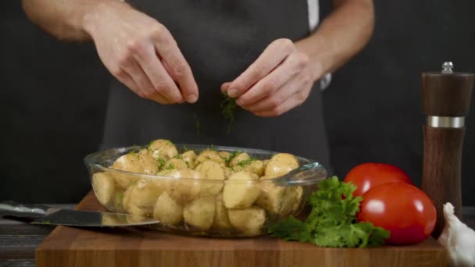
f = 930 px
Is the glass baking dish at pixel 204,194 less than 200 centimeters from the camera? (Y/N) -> Y
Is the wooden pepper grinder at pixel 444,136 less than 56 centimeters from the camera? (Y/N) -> N
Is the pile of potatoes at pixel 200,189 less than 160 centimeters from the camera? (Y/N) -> Y
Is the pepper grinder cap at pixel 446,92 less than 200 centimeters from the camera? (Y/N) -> Y
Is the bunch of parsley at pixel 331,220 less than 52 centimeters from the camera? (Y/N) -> N
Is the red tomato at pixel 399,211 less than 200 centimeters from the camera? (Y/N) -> Y
